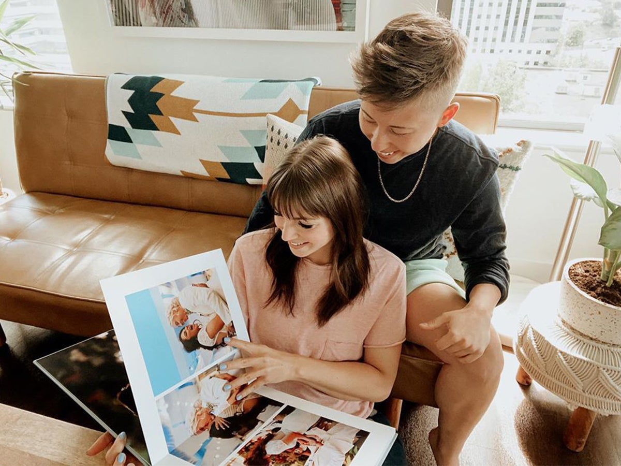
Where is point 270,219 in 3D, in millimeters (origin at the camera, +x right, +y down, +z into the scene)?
(-94, -32, 1136)

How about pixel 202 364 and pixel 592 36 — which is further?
pixel 592 36

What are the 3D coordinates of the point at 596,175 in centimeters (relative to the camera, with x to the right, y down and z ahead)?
(72, -14, 121)

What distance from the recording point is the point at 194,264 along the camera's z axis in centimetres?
86

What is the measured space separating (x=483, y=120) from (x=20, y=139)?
1784 millimetres

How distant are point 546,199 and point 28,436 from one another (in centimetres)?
187

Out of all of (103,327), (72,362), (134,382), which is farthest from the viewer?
(103,327)

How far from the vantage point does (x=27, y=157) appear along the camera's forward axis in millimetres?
1971

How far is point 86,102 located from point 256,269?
1298mm

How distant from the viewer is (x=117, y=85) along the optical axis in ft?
5.90

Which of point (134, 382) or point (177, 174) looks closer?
point (134, 382)

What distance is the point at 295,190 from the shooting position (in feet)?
2.76

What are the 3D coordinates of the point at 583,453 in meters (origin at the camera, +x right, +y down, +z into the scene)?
(0.78, 0.63, 1.37)

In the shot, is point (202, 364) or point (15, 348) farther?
point (15, 348)

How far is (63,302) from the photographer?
4.56 ft

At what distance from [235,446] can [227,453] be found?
0.02 meters

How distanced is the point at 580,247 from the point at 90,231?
1.89 metres

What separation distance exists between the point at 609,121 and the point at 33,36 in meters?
2.65

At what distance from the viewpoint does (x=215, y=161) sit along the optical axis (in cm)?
169

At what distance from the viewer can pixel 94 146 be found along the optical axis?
189 centimetres

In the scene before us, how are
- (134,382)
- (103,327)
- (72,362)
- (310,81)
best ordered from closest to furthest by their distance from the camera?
(134,382) < (72,362) < (103,327) < (310,81)

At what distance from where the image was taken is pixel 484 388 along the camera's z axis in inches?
41.1

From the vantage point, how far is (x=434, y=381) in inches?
45.5
